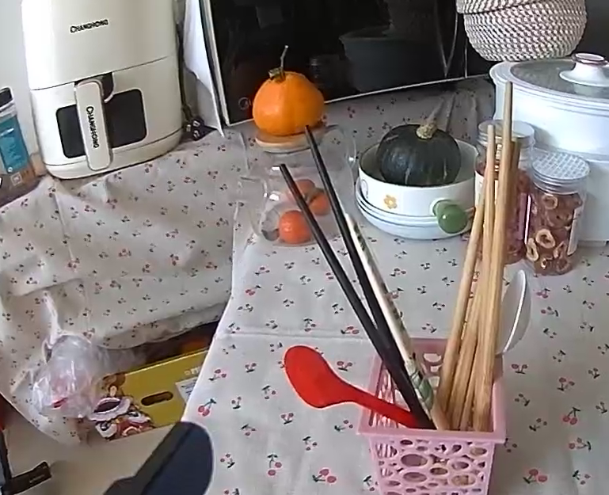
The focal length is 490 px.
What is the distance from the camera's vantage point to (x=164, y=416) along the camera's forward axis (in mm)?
760

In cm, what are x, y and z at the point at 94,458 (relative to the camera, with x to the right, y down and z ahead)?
(-37.9, 34.3, 72.9)

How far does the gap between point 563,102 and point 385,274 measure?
10.05 inches

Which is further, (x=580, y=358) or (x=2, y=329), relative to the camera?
(x=2, y=329)

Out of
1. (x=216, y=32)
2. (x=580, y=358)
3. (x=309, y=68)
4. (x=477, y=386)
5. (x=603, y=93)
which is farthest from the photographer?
(x=309, y=68)

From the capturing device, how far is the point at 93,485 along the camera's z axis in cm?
68.3

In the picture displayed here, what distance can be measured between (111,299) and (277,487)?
0.47 metres

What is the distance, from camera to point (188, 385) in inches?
29.21

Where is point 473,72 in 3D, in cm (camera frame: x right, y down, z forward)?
(25.4, -28.2, 70.2)

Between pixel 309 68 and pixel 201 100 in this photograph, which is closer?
pixel 309 68

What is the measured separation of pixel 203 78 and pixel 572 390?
594 mm

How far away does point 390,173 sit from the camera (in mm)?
543

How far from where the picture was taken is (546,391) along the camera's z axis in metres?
0.34

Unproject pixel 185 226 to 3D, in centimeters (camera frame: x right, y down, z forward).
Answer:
(-17.7, -3.2, 70.9)

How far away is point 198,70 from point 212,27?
9.7cm

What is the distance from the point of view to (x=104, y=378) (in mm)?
647

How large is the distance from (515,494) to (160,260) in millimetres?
576

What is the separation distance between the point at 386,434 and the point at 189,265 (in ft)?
1.78

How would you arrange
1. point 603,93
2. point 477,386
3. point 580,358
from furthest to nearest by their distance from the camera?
point 603,93, point 580,358, point 477,386

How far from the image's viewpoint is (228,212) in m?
0.72

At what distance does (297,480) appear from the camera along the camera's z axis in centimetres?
32.3

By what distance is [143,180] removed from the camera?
67.2 centimetres

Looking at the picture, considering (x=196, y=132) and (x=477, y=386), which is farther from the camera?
(x=196, y=132)
